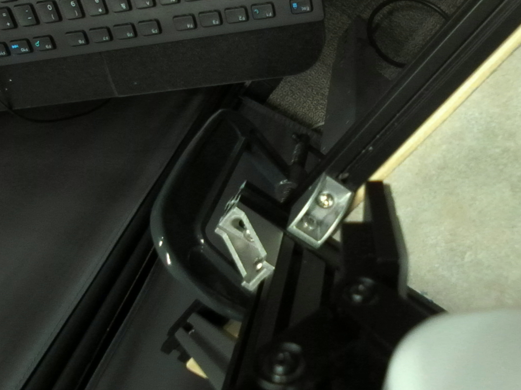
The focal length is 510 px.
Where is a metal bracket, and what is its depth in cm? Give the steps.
Pixel: (322, 205)
Endpoints: (299, 239), (339, 183)
Size in the image = sqrt((339 - 299)**2 + (239 - 183)**2) = 69 px
True size ~ 3.5 cm
Distance from the camera = focal length * true size / size in the image = 510 * 3.5 / 69 = 25.9 cm
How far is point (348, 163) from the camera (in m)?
0.26
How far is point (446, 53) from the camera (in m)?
0.23
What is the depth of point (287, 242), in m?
0.25
